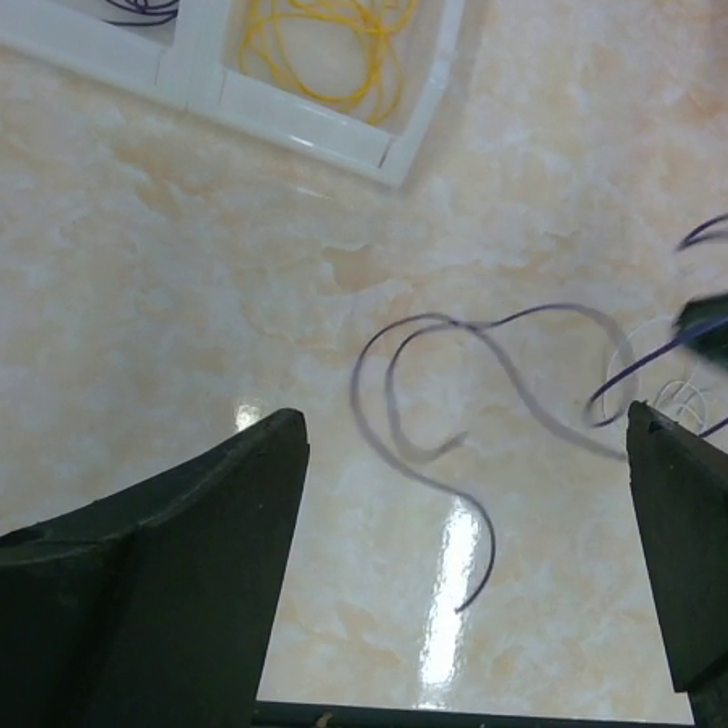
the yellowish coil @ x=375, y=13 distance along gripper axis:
33.1 cm.
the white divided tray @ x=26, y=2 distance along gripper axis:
22.4 cm.
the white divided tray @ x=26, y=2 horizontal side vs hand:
Left.
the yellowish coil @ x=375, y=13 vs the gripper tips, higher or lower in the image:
Higher.
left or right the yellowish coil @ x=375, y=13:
Left.
